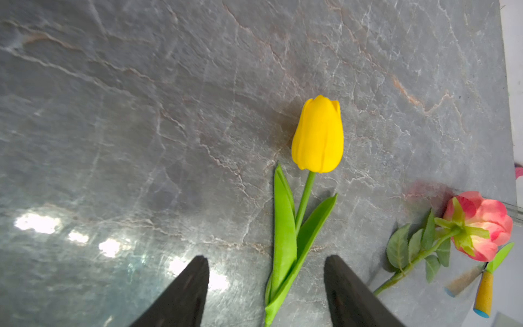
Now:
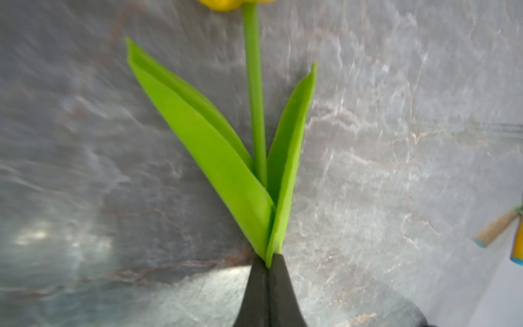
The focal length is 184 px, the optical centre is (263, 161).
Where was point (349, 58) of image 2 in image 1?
[374, 150]
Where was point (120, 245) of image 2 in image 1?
[262, 229]
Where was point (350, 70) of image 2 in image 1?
[374, 156]
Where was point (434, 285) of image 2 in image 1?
[411, 315]
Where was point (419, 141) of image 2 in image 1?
[407, 199]
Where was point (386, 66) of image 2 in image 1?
[392, 155]
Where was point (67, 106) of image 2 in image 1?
[268, 163]
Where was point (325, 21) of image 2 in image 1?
[366, 133]
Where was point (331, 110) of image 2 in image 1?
[362, 175]
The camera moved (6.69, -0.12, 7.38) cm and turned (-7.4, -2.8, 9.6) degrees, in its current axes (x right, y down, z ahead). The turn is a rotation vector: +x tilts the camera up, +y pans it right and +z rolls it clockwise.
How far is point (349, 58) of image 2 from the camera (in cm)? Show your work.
Match in image 1: (374, 150)
Lens distortion: small, but non-square pixels can throw off triangulation
Depth ≈ 9.5 cm
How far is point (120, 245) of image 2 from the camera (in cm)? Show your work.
Match in image 1: (262, 229)
Lens distortion: small, but non-square pixels can throw off triangulation
Depth ≈ 7.0 cm
